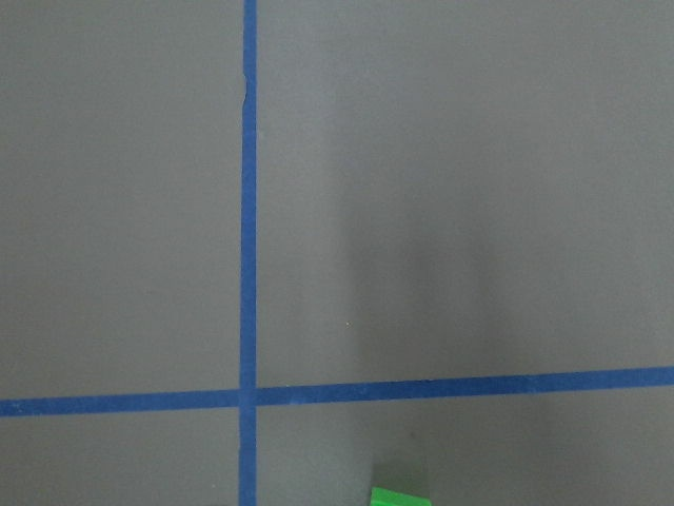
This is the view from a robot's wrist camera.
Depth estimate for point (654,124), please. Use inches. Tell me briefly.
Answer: The camera sees point (654,124) at a depth of 12.1 inches.
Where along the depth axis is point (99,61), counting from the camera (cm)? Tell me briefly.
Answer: The distance from the camera to point (99,61) is 35.5 centimeters.
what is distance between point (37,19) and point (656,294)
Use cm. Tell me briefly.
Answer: The distance of point (37,19) from point (656,294) is about 46.9 centimeters.
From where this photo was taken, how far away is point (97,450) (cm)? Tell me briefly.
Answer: The range from the camera to point (97,450) is 28.3 centimeters.
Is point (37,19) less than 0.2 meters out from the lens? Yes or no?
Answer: No.
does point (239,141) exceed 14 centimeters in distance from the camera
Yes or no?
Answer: Yes.
